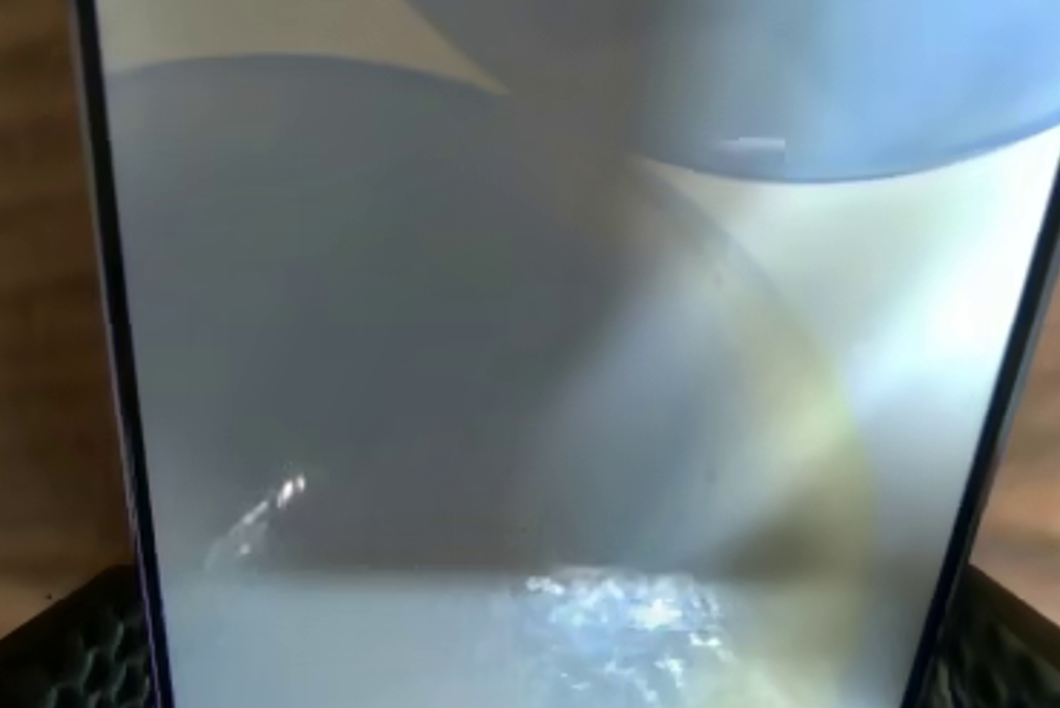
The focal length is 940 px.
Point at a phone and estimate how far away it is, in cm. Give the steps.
Location: (597, 351)
Opposite edges: (107, 311), (1044, 311)
Apparent span = 1044 - 107 = 937 px
True span: about 7.2 cm
Distance = focal length * true span / apparent span = 940 * 7.2 / 937 = 7.2 cm
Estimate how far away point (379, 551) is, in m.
0.081
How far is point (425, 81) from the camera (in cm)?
6.4
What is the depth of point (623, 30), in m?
0.062
